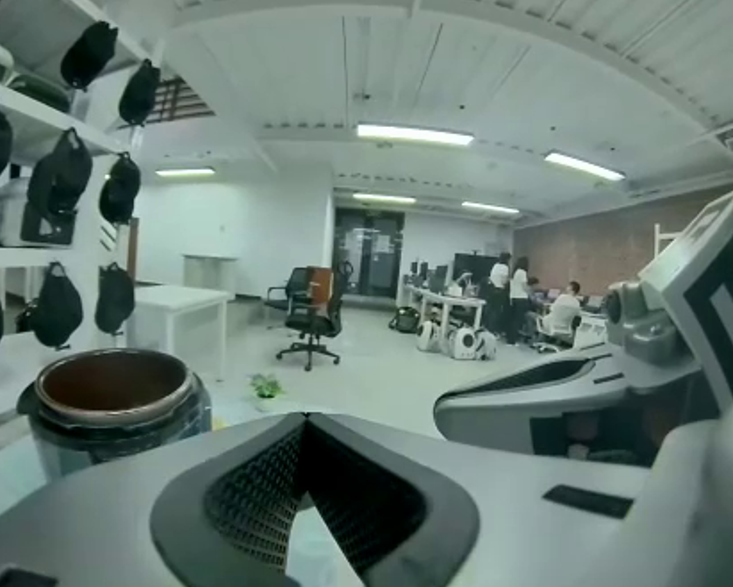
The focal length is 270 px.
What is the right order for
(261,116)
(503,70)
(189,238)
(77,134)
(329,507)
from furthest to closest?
(189,238) > (261,116) > (503,70) > (77,134) > (329,507)

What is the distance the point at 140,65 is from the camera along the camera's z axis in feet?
2.023

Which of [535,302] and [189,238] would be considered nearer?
[189,238]

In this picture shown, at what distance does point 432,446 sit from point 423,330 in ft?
12.658

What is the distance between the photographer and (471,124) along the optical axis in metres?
2.897

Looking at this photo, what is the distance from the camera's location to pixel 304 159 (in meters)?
4.155

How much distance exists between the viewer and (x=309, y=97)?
2484mm

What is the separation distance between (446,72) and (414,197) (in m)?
2.921

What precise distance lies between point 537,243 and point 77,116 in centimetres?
660.4

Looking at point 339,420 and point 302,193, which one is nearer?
point 339,420

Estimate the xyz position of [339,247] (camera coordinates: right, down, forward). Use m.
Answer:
(-0.479, -0.860, 4.964)

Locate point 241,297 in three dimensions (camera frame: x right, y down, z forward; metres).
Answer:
(-2.083, 0.074, 4.216)

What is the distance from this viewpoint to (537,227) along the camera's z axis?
5221 millimetres

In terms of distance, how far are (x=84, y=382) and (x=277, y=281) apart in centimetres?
418.7

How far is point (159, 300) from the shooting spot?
49.54 inches

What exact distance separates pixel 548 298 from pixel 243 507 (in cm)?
591.6

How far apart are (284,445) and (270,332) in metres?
3.696

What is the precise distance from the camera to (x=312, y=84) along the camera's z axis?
89.04 inches

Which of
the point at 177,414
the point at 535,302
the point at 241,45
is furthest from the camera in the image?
the point at 535,302

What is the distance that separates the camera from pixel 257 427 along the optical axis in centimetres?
8.7

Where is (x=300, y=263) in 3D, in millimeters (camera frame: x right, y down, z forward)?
(-1081, -504, 4367)

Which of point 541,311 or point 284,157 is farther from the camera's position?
point 541,311

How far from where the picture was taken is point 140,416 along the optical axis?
0.699 feet
